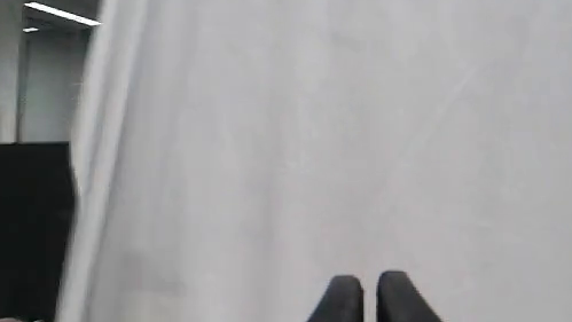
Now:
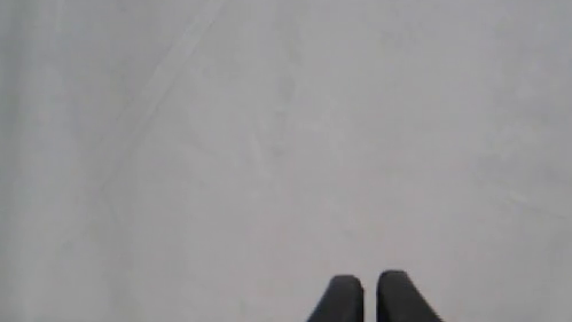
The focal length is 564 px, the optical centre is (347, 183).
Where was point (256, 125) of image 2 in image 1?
[460, 249]
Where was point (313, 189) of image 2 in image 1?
[520, 307]
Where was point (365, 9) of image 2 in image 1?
[554, 134]
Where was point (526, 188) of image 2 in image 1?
out of view
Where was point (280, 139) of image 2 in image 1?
[483, 260]
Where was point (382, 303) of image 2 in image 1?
on the gripper
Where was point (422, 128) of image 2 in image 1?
out of view
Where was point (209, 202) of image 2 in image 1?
hidden
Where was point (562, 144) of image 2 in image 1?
out of view
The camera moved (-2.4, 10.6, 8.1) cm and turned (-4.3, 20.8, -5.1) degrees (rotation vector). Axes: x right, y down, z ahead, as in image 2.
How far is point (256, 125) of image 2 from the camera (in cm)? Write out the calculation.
Same point in image 1: (460, 249)
Lens distortion: small
With the camera's turn undone = (460, 249) rotated by (4.3, -20.8, 5.1) degrees = (249, 206)
Disparity in y = 206 - 125 = 81 px
Pixels from centre = 206 - 183 = 23 px
Depth = (focal length × move down - pixels from centre × move ahead) / disparity = (564 × 10.6 - 23 × 8.1) / 81 = (5978.4 - 186.3) / 81 = 5792.1 / 81 = 71.5 cm
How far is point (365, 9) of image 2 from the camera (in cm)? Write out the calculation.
Same point in image 1: (554, 134)
Lens distortion: small
With the camera's turn undone = (554, 134) rotated by (4.3, -20.8, 5.1) degrees = (347, 104)
Disparity in y = 104 - 9 = 95 px
Pixels from centre = 104 - 183 = -79 px
Depth = (focal length × move down - pixels from centre × move ahead) / disparity = (564 × 10.6 - (-79) × 8.1) / 95 = (5978.4 - (-639.9)) / 95 = 6618.3 / 95 = 69.7 cm
